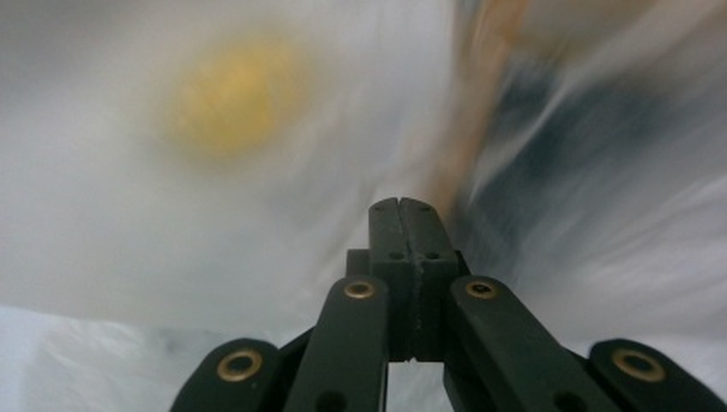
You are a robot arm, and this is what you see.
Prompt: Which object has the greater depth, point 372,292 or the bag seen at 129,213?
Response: bag seen at 129,213

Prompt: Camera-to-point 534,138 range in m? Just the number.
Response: 0.205

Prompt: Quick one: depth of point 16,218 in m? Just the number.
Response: 0.165

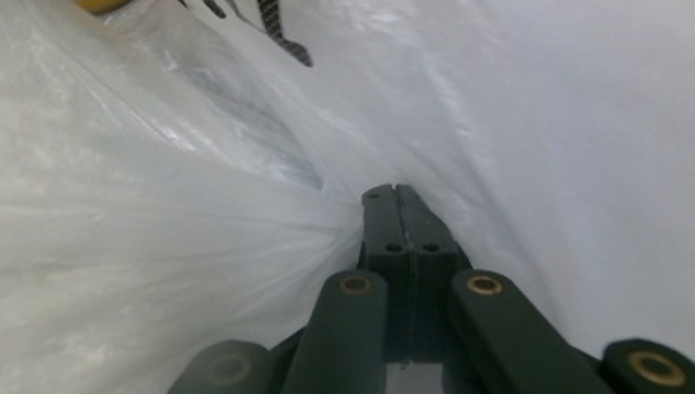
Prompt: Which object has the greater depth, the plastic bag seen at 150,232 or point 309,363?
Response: plastic bag seen at 150,232

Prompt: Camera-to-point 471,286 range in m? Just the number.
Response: 0.069

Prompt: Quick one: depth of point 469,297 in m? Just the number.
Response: 0.066

